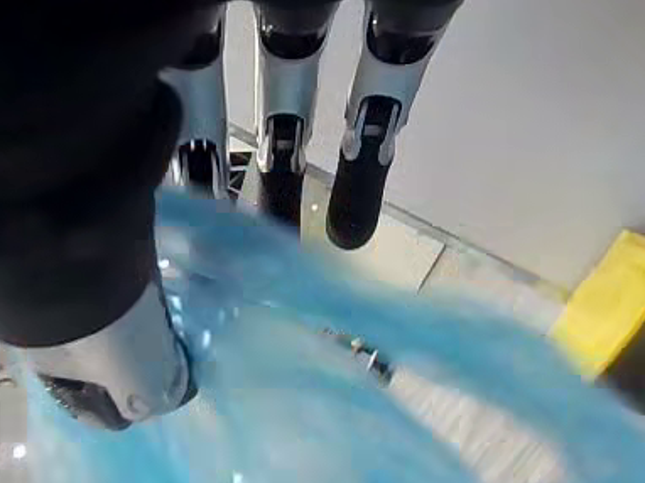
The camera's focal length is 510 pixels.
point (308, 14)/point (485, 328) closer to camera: point (485, 328)
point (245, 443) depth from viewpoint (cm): 11
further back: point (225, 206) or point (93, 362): point (225, 206)
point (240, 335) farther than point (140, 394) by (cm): 4
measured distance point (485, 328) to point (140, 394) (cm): 7
